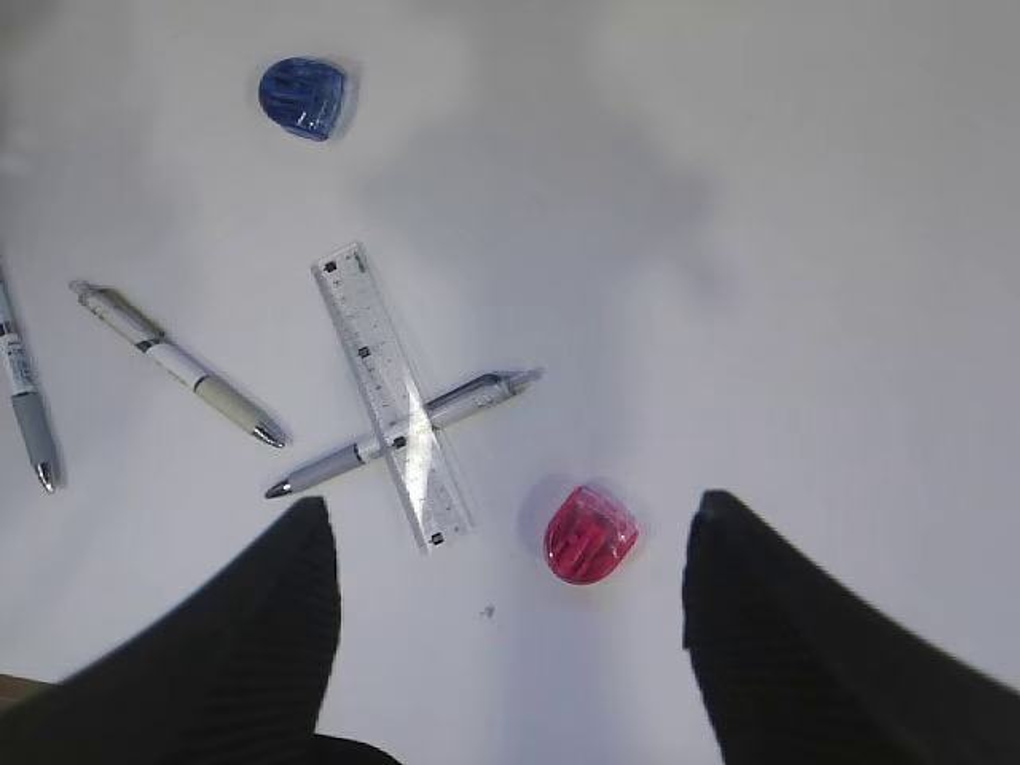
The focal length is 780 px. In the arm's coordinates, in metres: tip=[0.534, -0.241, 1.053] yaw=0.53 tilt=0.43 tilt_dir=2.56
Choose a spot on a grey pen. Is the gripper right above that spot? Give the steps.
Grey pen: pixel (340, 462)
Spot straight below the gripper: (602, 383)
Error right in the picture ~ -0.130 m
Error up in the picture ~ -0.041 m
Picture right, in the arm's axes = (cos(yaw), sin(yaw)) = (cos(0.53), sin(0.53)) = (0.863, 0.506)
Picture up, in the arm's axes = (-sin(yaw), cos(yaw)) = (-0.506, 0.863)
Move = error right * picture right + error up * picture up = -0.130 * (0.863, 0.506) + (-0.041) * (-0.506, 0.863) = (-0.091, -0.101) m
Goal = tip + move = (0.534, -0.241) + (-0.091, -0.101) = (0.443, -0.342) m
Length of the move = sqrt((-0.091)**2 + (-0.101)**2) = 0.136 m
Lined up (within 0.02 m)? 0.136 >= 0.02, so no
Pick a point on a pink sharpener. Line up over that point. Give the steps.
Pink sharpener: pixel (590, 534)
Spot straight below the gripper: (602, 383)
Error right in the picture ~ -0.005 m
Error up in the picture ~ -0.069 m
Picture right, in the arm's axes = (cos(yaw), sin(yaw)) = (cos(0.53), sin(0.53)) = (0.863, 0.506)
Picture up, in the arm's axes = (-sin(yaw), cos(yaw)) = (-0.506, 0.863)
Move = error right * picture right + error up * picture up = -0.005 * (0.863, 0.506) + (-0.069) * (-0.506, 0.863) = (0.031, -0.062) m
Goal = tip + move = (0.534, -0.241) + (0.031, -0.062) = (0.565, -0.303) m
Length of the move = sqrt(0.031**2 + (-0.062)**2) = 0.069 m
Lined up before the move (within 0.02 m)? 0.069 >= 0.02, so no
